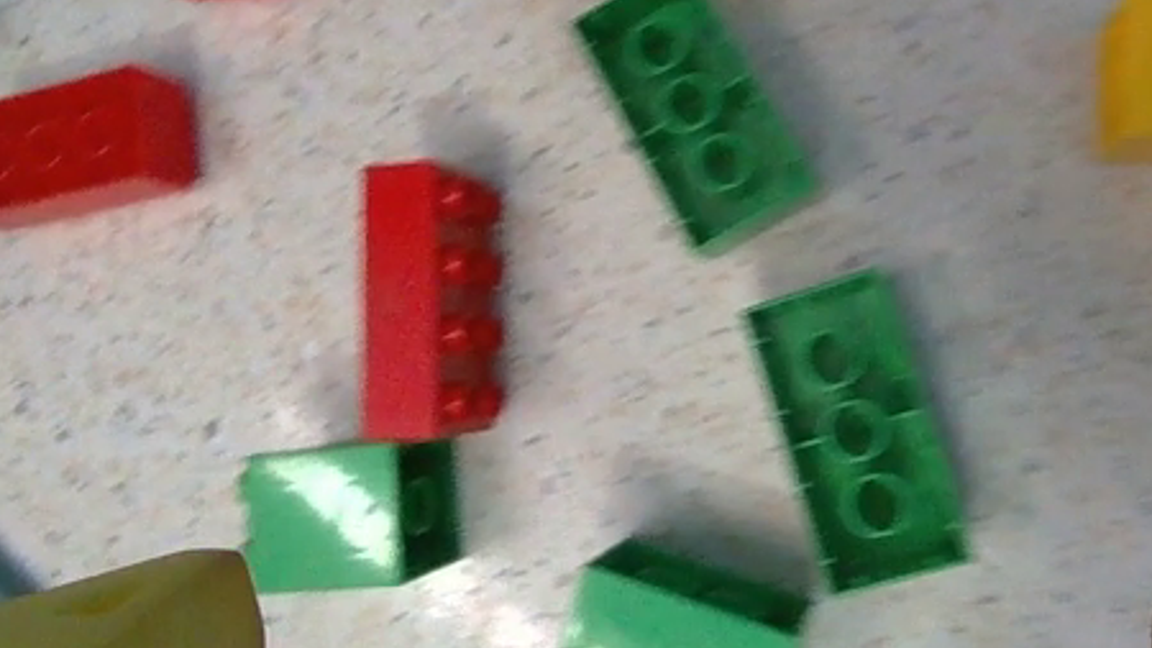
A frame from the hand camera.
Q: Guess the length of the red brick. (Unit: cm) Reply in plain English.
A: 6.3 centimeters.
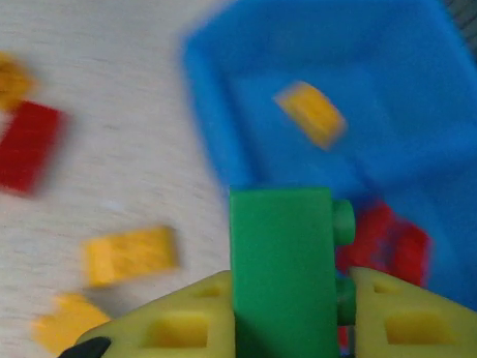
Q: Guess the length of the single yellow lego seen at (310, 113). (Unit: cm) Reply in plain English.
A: 6.7 centimeters.
